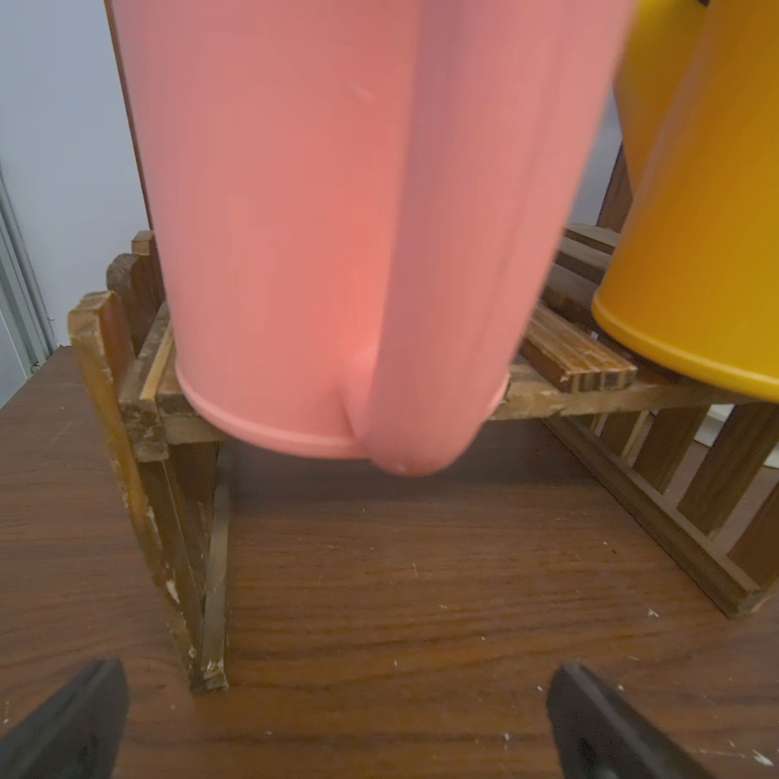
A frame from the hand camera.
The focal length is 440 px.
- side offset from the gripper to the pink container at (363, 141): 5 millimeters to the right.
- approach-axis distance from the gripper tips to the pink container at (363, 141): 19 millimeters.
- wrist image vertical delta from the gripper's centerline to the pink container at (363, 141): 93 millimeters up.
